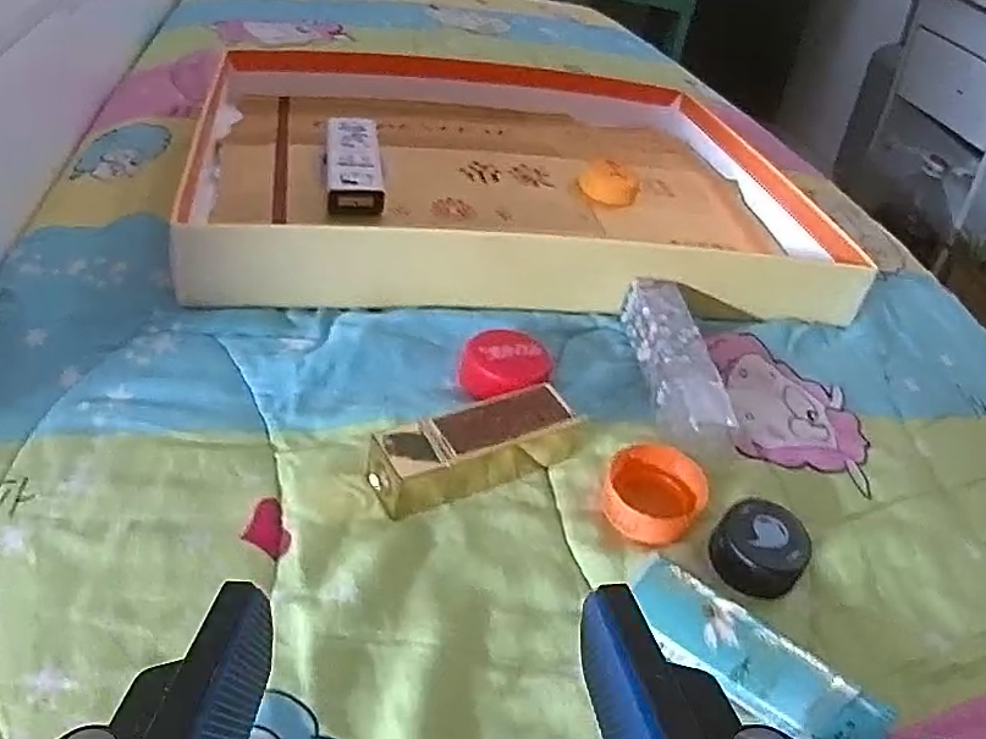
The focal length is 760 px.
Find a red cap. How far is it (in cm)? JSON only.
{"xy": [508, 359], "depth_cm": 24.5}
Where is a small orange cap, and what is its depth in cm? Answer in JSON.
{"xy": [609, 182], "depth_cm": 36.0}
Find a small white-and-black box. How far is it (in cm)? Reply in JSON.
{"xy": [352, 164], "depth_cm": 33.2}
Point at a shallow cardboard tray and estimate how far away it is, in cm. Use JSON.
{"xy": [496, 283], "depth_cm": 27.6}
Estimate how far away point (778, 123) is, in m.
2.313
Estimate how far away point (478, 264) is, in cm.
26.8
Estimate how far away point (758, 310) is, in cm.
30.4
